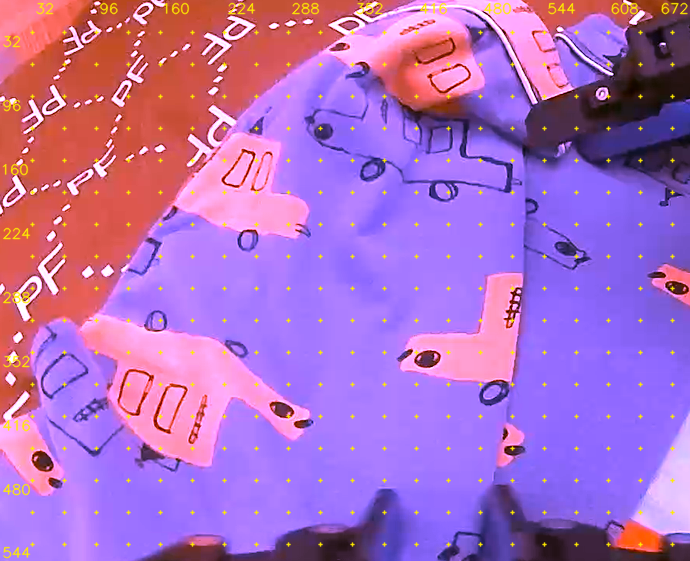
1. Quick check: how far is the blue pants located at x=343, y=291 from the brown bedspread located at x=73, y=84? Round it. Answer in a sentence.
The distance separating the blue pants located at x=343, y=291 and the brown bedspread located at x=73, y=84 is roughly 27 cm.
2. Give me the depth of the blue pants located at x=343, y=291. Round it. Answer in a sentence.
The picture puts the blue pants located at x=343, y=291 at a depth of 21 cm.
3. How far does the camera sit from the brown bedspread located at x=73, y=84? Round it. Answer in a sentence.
The scene depth at the brown bedspread located at x=73, y=84 is 34 cm.
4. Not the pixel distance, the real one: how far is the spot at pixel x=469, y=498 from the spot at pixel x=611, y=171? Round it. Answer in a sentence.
A straight line from the spot at pixel x=469, y=498 to the spot at pixel x=611, y=171 would be 16 cm long.
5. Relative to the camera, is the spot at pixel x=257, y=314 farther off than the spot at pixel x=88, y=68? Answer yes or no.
No
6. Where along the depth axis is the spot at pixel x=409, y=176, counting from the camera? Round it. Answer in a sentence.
From the look of it, the spot at pixel x=409, y=176 is 23 cm from the camera.
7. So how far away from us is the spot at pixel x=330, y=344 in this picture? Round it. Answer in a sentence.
The picture puts the spot at pixel x=330, y=344 at a depth of 20 cm.
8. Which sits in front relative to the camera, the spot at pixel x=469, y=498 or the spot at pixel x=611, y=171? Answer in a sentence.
Of the spot at pixel x=469, y=498 and the spot at pixel x=611, y=171, the lower depth value goes to the spot at pixel x=469, y=498.
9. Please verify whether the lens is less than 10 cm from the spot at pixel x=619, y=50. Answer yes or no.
No
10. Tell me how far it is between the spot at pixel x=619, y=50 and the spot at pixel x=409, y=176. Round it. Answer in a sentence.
Taking depth into account, the spot at pixel x=619, y=50 and the spot at pixel x=409, y=176 are 14 cm apart.
